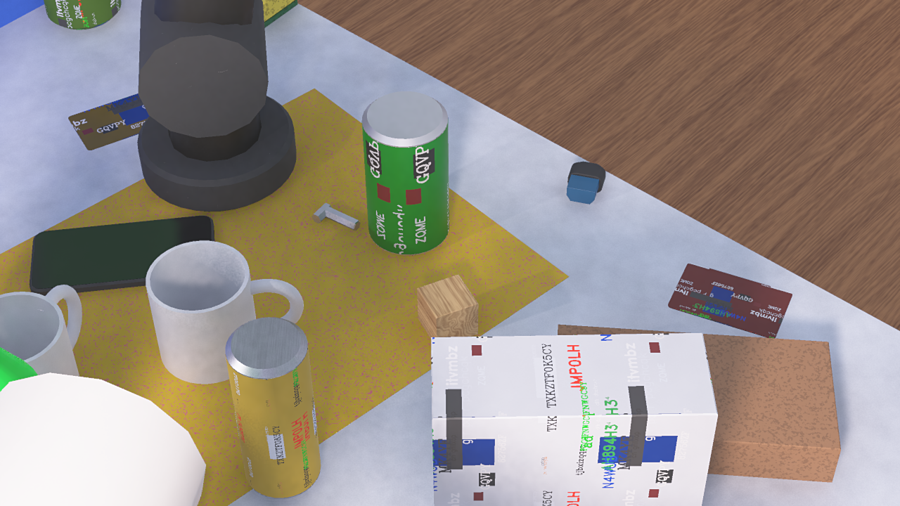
Given 200 centimeters, is the phone at pixel (109, 252) nearer the camera than that?
Yep
Given 170 centimeters, is the card at pixel (730, 300) nearer the camera than that?
Yep
Given 52 centimeters, is the mug at pixel (202, 288) nearer the camera than that?
Nope
